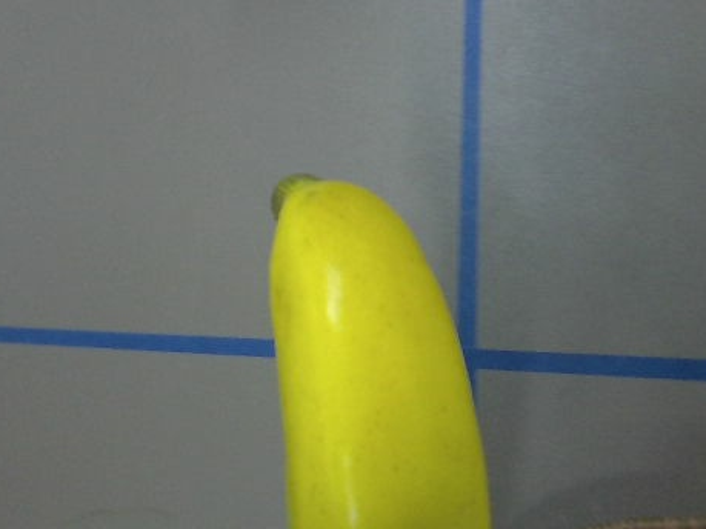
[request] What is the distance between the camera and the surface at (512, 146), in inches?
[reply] 15.6 in
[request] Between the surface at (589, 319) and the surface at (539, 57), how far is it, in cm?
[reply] 15.4 cm
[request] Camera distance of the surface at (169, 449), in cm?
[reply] 39.5 cm
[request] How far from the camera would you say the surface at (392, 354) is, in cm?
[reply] 13.6 cm
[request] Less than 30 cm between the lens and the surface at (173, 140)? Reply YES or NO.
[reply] NO
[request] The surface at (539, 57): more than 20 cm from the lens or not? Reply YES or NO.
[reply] YES
